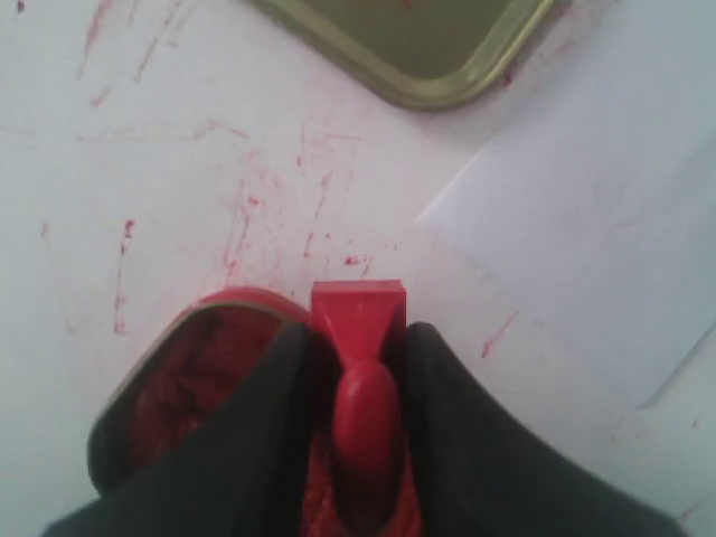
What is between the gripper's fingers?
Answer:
a red object with a flared, flat end
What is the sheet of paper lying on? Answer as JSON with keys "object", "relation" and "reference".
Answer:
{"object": "sheet of paper", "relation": "on", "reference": "table"}
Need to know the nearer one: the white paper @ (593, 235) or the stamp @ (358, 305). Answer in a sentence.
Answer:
The nearer to the camera, of the white paper @ (593, 235) and the stamp @ (358, 305), is the stamp.
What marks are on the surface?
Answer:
red smears and specks
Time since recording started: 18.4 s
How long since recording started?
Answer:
18.4 s
